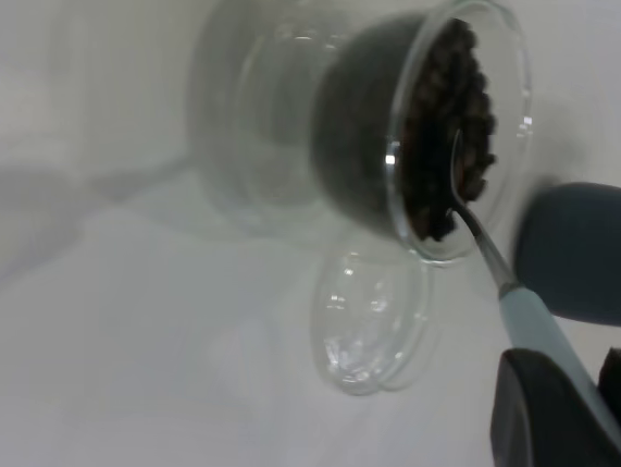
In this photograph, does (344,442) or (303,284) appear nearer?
(303,284)

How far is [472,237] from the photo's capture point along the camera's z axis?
0.815 feet

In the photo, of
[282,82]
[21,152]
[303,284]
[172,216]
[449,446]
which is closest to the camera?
[21,152]

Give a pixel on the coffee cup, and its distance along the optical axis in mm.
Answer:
(286, 109), 275 mm

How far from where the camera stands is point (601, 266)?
0.402 m

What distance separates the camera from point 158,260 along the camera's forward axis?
242 mm

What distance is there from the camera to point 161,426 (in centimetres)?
25.8

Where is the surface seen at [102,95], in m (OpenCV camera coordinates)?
(-0.066, -0.044, 0.215)

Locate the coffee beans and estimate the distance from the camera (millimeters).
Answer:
(444, 131), 222 millimeters

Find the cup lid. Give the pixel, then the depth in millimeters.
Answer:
[373,321], 352 millimeters

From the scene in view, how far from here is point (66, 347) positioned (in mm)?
222

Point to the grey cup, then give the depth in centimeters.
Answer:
(591,250), 40.7 centimeters

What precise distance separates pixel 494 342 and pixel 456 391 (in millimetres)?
53

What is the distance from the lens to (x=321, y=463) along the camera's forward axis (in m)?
0.340

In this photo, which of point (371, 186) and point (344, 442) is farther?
point (344, 442)

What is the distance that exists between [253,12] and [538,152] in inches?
10.87

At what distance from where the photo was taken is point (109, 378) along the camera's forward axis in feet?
0.774

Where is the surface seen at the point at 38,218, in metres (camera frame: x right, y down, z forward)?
(-0.083, -0.005, 0.207)

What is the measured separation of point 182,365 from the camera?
0.260m

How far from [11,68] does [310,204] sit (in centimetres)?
13.9
